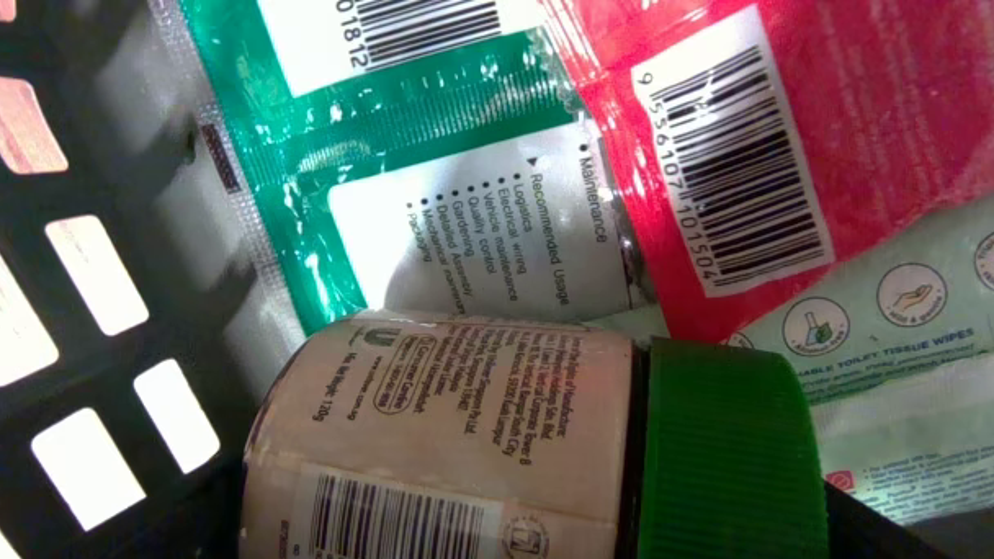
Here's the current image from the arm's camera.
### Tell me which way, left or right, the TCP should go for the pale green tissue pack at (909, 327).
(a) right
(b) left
(a) right

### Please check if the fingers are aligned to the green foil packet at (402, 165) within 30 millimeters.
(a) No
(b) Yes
(a) No

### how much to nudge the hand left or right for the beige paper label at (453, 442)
4 millimeters left

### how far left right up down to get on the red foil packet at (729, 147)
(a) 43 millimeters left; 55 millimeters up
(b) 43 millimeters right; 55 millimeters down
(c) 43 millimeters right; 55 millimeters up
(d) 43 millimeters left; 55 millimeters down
(c) 43 millimeters right; 55 millimeters up

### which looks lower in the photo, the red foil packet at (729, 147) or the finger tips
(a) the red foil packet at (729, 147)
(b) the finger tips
(b) the finger tips

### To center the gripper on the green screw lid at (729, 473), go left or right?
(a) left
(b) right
(b) right

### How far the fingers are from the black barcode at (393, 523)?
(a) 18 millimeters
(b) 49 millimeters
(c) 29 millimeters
(c) 29 millimeters

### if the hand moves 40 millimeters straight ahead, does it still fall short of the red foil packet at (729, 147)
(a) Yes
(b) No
(b) No

